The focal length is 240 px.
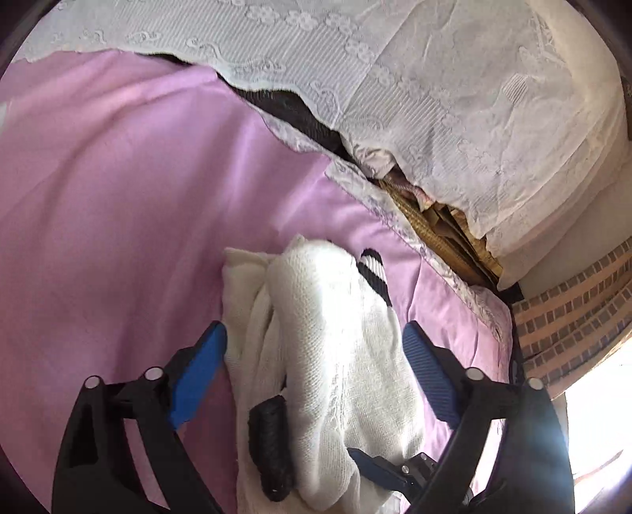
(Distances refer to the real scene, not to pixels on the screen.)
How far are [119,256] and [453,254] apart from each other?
0.699 meters

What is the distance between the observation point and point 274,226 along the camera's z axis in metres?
0.231

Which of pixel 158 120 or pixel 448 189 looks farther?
pixel 448 189

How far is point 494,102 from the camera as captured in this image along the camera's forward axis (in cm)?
29.3

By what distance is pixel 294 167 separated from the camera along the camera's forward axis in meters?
0.277

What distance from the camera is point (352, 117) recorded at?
379 millimetres

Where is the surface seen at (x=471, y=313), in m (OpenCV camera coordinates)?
(0.349, 0.117, 0.450)

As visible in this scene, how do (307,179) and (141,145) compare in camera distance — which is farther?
(307,179)

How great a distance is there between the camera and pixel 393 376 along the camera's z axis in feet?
0.579

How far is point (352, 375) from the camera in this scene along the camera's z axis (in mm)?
160

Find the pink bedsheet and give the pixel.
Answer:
(99, 206)

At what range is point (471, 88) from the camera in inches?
11.37

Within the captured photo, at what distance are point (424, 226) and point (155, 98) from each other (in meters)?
0.563

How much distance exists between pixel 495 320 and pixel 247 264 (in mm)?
737

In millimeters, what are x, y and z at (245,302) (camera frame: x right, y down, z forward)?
(-46, 28, 160)

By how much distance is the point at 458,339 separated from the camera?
392 mm

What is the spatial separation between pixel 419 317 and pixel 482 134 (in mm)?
373

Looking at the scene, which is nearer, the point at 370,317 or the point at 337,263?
the point at 337,263
